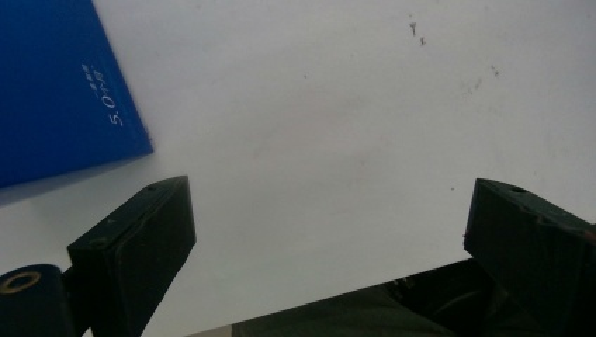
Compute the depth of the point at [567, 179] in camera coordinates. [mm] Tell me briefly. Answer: The camera sees the point at [567, 179] at a depth of 208 mm.
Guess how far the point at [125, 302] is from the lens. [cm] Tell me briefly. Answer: The range from the camera to the point at [125, 302] is 6 cm.
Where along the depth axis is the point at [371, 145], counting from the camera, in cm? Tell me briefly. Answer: The point at [371, 145] is at a depth of 20 cm.
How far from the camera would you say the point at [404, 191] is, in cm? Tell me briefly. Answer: The camera is separated from the point at [404, 191] by 21 cm.
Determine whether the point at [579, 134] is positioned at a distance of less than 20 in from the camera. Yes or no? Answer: yes
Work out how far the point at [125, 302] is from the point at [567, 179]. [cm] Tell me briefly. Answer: The distance of the point at [125, 302] from the point at [567, 179] is about 26 cm.
